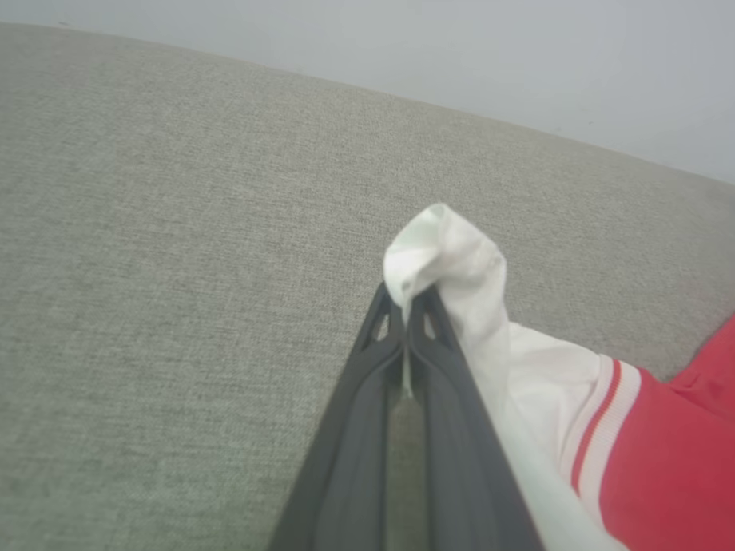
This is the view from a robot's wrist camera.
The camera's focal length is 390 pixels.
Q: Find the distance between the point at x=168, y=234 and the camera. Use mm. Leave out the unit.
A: 179
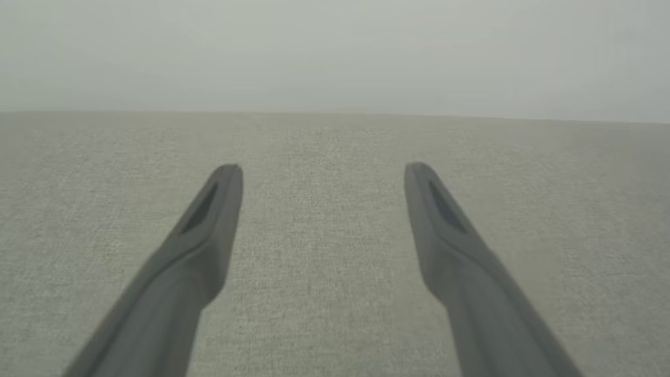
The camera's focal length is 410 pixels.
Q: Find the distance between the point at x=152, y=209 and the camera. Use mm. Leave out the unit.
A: 284
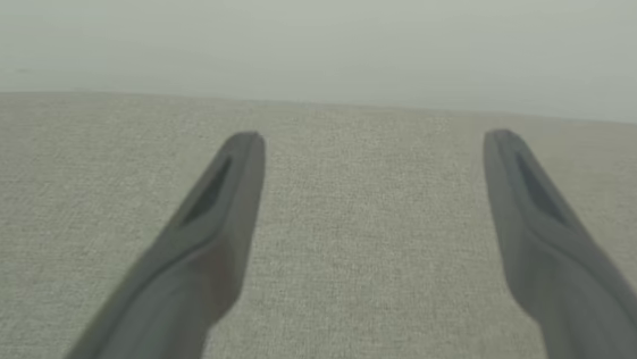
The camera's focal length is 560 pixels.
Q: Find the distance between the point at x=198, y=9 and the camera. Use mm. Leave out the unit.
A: 615
